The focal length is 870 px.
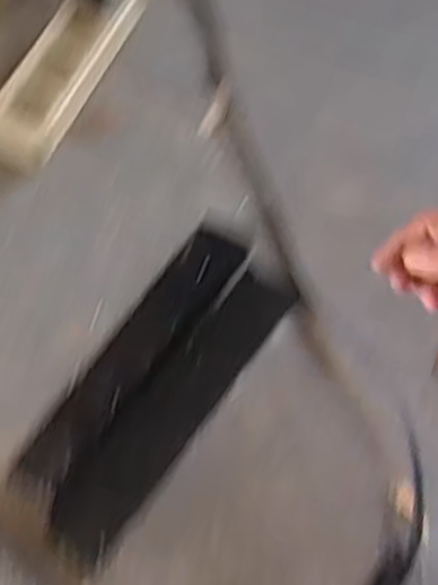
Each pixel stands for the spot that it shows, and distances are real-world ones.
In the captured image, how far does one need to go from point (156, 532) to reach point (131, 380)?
0.110m

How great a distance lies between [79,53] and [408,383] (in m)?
0.394

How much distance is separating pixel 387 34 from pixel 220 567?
493mm

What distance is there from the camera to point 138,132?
74.7 centimetres

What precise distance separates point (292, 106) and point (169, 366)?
27.0cm

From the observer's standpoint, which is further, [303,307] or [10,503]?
[303,307]

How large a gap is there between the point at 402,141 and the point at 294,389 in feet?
0.838

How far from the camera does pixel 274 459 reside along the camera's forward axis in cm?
63.0

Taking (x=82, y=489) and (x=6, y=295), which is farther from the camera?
(x=6, y=295)

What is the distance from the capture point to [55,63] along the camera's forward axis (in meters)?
0.756

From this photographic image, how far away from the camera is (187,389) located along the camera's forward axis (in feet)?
2.142

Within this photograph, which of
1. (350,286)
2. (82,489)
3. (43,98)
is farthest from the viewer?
(43,98)

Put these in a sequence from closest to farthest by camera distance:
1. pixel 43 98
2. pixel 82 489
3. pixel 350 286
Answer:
pixel 82 489, pixel 350 286, pixel 43 98

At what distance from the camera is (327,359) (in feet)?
2.215

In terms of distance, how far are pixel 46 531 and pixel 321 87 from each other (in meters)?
0.436

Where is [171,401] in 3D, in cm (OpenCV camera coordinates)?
(-3.5, 7.9, 64.5)

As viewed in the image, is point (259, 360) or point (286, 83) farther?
point (286, 83)

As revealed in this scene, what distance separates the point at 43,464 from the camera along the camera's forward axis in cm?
62.2

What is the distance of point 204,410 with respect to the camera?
0.647 metres

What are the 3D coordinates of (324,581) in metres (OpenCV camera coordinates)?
(0.069, 0.187, 0.582)

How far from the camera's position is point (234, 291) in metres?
0.676

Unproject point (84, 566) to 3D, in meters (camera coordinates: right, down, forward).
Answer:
(-0.089, 0.181, 0.597)

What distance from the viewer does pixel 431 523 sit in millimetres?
601
